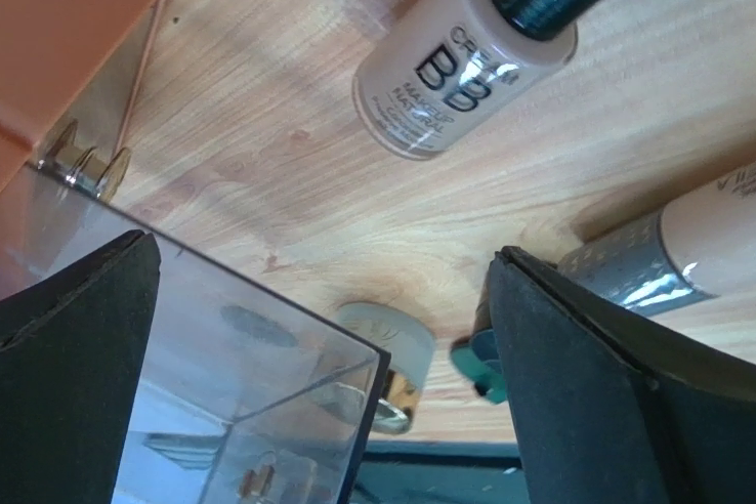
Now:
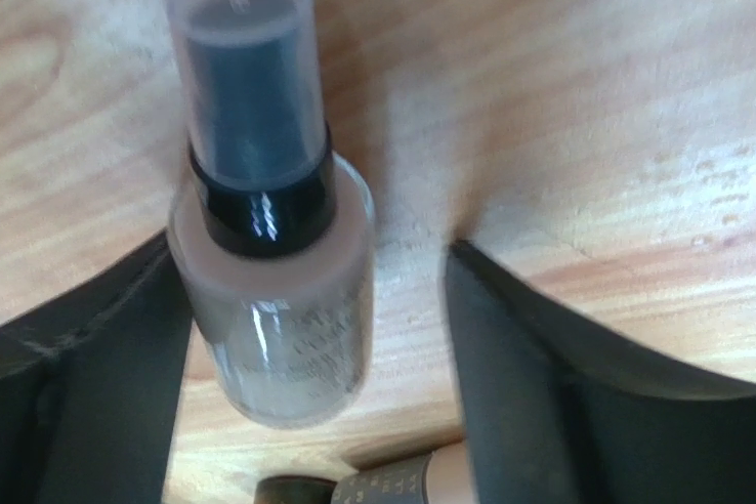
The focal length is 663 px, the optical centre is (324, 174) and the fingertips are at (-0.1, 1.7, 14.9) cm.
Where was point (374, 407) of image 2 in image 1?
[600, 138]
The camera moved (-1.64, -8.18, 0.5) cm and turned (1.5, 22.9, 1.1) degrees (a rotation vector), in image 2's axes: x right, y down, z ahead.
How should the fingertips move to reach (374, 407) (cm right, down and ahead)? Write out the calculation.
In image 1: (600, 138)
Lens distortion: small
With the camera's turn undone = (600, 138) rotated by (-1.5, -22.9, -1.1) degrees = (320, 155)
Disparity in y = 155 - 407 = -252 px
Pixels from centre = 155 - 174 = -19 px
Depth = (focal length * move down - pixels from centre * move ahead) / disparity = (663 * (-8.18) - (-19) * 0.5) / (-252) = (-5423.34 - (-9.5)) / (-252) = -5413.84 / (-252) = 21.5 cm
Right of the camera = (x - centre x) * depth / focal length = (374 - 324) * 21.5 / 663 = 1.6 cm
Down from the camera = (y - centre y) * depth / focal length = (407 - 174) * 21.5 / 663 = 7.6 cm
Offset = (right, down, depth) - fingertips = (1.6, 7.6, 21.5) - (-0.1, 1.7, 14.9) = (1.7, 5.9, 6.6) cm
Between the fingers? no
